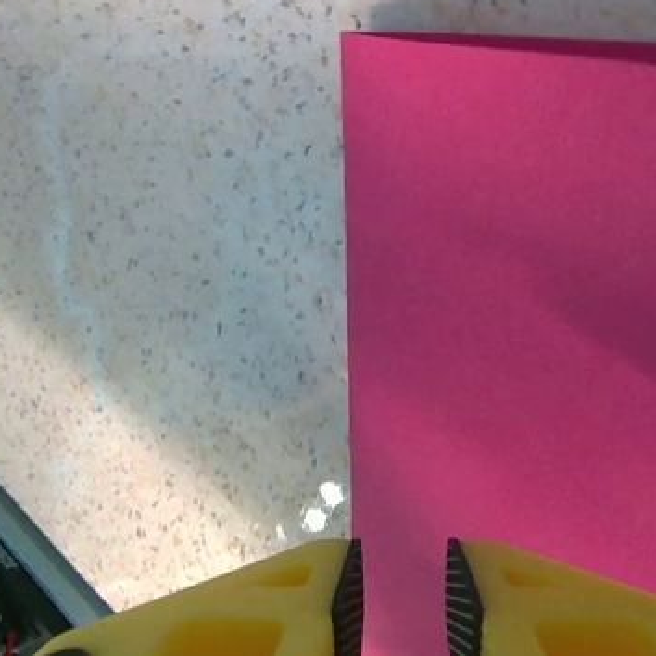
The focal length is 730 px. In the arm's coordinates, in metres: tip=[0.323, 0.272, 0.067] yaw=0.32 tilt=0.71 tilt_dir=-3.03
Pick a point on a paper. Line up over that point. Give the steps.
Paper: pixel (577, 315)
Where the gripper would land: (586, 425)
Error right in the picture: about -0.003 m
Error up in the picture: about 0.020 m
Picture right, in the arm's axes = (cos(yaw), sin(yaw)) = (cos(0.32), sin(0.32)) = (0.949, 0.315)
Picture up, in the arm's axes = (-sin(yaw), cos(yaw)) = (-0.315, 0.949)
Move = error right * picture right + error up * picture up = -0.003 * (0.949, 0.315) + 0.020 * (-0.315, 0.949) = (-0.009, 0.018) m
New position = tip + move = (0.323, 0.272) + (-0.009, 0.018) = (0.314, 0.290) m
Length of the move = sqrt((-0.009)^2 + 0.018^2) = 0.02012 m
Lined up before moving (within 0.02 m)? 0.02012 >= 0.02, so no
